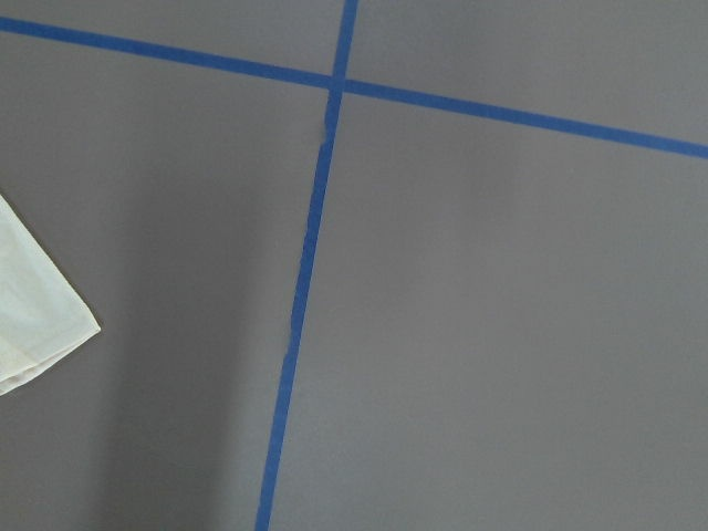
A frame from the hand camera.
Checking: how far is the point at (147, 370) from my camera right now (cm)? 37.2 cm
Checking: how far is the point at (252, 181) from my camera right now (cm)? 37.4 cm
Checking: how far is the point at (679, 346) from my camera right now (cm)? 39.0 cm
Checking: how far is the point at (232, 285) from my camera right now (cm)? 37.4 cm
Checking: how far is the point at (66, 439) from my camera right now (cm)? 37.0 cm
Checking: how far is the point at (634, 35) from my camera right now (cm)? 38.5 cm
Could you estimate how far the point at (260, 374) is from the camera (cm)? 37.6 cm
